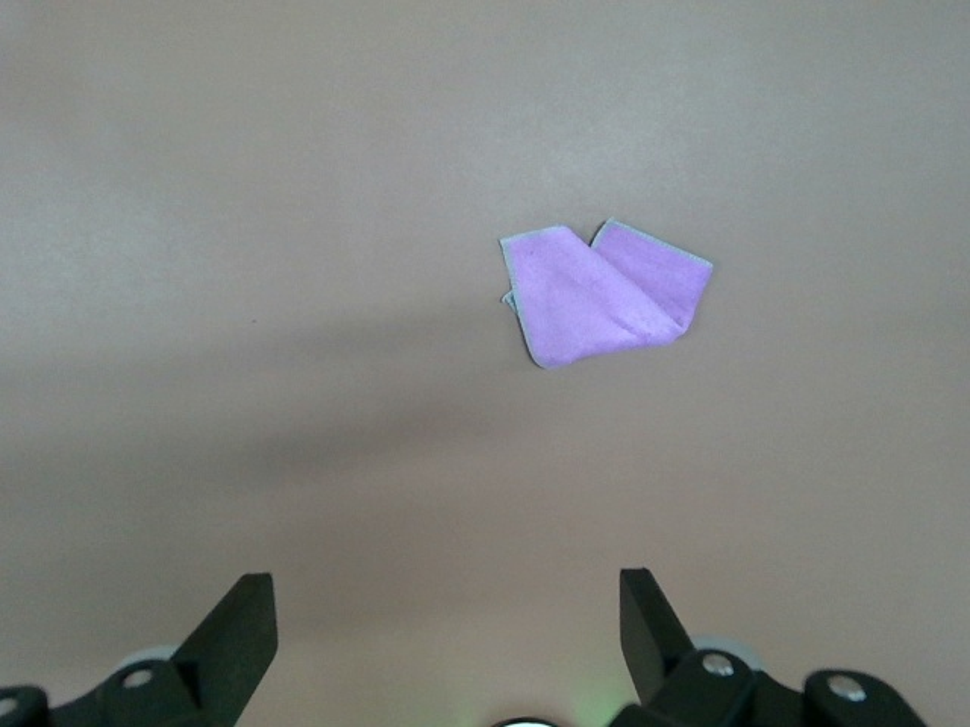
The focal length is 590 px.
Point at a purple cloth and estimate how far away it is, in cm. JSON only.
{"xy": [625, 291], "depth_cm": 56.2}
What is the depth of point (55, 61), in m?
0.544
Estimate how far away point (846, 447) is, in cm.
61.1
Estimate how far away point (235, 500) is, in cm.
63.9
